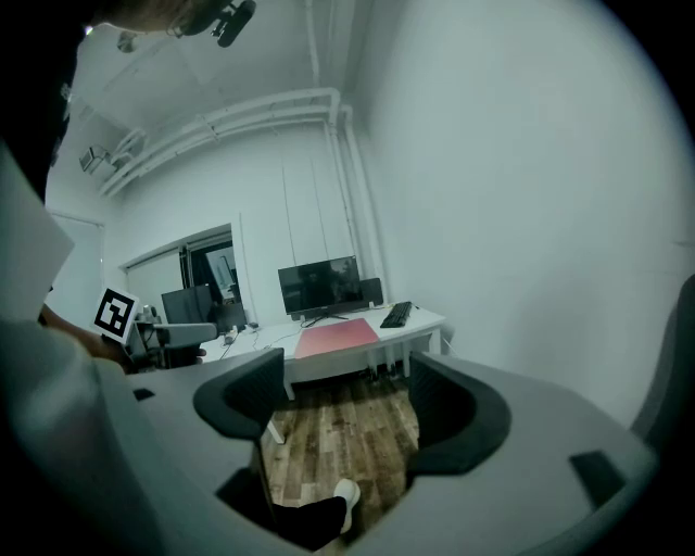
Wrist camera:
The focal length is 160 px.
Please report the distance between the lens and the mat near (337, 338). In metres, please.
0.92
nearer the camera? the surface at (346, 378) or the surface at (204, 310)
surface at (204, 310)
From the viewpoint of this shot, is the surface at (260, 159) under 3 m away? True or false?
True.
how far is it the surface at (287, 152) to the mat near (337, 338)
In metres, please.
1.88
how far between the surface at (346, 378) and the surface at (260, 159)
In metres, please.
2.55
